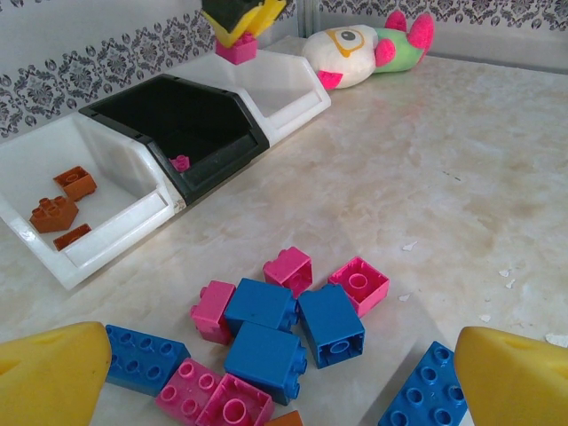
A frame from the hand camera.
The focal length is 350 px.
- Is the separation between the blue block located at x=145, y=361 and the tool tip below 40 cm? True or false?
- True.
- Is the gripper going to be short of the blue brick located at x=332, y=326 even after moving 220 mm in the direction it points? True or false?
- False.
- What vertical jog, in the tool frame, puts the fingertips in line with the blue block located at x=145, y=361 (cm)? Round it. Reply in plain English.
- The gripper's vertical error to the blue block located at x=145, y=361, expressed in its own frame, is 11 cm down.
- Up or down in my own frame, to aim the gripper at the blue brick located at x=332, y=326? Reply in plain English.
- To aim directly at the blue brick located at x=332, y=326, the end effector must shift, in its own frame, down.
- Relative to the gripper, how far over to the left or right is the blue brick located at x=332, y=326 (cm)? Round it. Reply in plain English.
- The side-to-side move that centers the gripper on the blue brick located at x=332, y=326 is 3 cm to the right.
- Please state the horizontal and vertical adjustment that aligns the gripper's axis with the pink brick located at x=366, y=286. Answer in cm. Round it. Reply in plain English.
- The alignment correction needed for the pink brick located at x=366, y=286 in the gripper frame is 6 cm to the right and 8 cm down.
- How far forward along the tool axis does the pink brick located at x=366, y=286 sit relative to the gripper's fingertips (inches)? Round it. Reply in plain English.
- The forward distance from the fingertips along the tool axis to the pink brick located at x=366, y=286 is 5 in.
